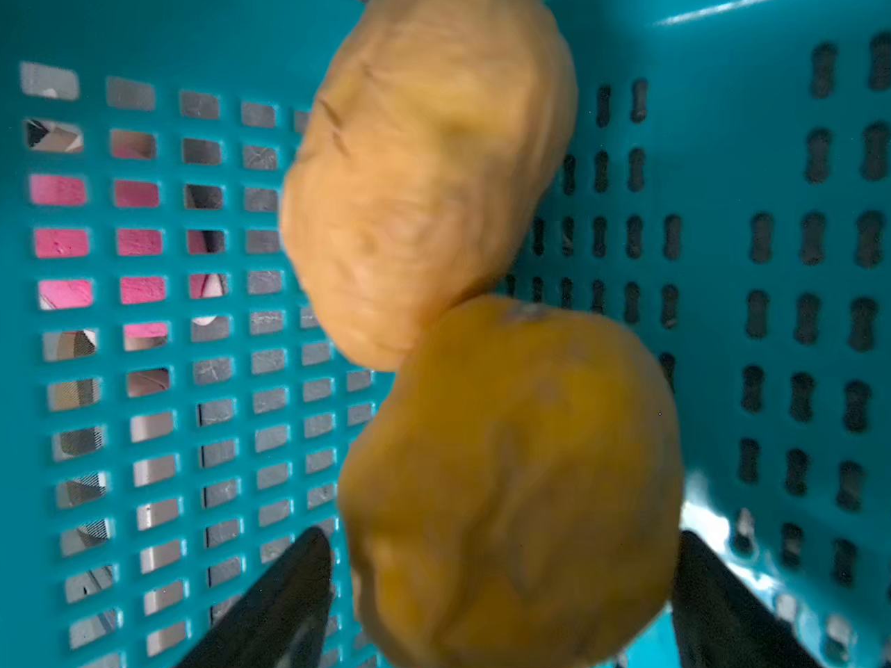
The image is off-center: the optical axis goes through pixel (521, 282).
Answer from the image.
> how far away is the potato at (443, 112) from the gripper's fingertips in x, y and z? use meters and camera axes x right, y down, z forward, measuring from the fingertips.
(-0.012, -0.079, -0.011)
